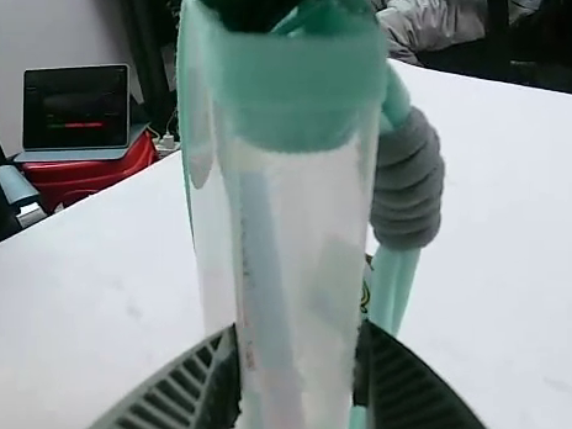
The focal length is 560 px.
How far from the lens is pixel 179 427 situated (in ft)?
0.303

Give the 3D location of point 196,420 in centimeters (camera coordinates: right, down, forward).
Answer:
(-1.5, 3.5, 9.4)

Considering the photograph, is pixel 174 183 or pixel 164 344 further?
pixel 174 183

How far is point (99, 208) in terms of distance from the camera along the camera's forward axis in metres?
0.399

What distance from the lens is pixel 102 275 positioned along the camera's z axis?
0.339m

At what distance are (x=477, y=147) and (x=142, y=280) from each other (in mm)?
266

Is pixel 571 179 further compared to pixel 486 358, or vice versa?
pixel 571 179

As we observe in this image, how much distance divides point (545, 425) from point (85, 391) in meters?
0.213

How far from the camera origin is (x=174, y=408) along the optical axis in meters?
0.096

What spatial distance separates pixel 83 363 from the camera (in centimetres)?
28.5

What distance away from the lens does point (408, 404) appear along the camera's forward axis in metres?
0.099

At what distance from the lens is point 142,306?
31.4cm

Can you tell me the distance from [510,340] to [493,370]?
2.2 centimetres

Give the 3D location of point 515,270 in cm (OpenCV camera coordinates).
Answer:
(13.0, 3.2, 31.6)

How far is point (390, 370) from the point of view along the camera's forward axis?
4.23 inches

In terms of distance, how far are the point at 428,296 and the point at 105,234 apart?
0.212m

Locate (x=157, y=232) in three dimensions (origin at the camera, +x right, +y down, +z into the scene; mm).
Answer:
(-86, 12, 369)

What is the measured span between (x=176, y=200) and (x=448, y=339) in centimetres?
21.2

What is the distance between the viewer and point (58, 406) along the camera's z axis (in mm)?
266

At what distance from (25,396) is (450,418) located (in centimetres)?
24.3
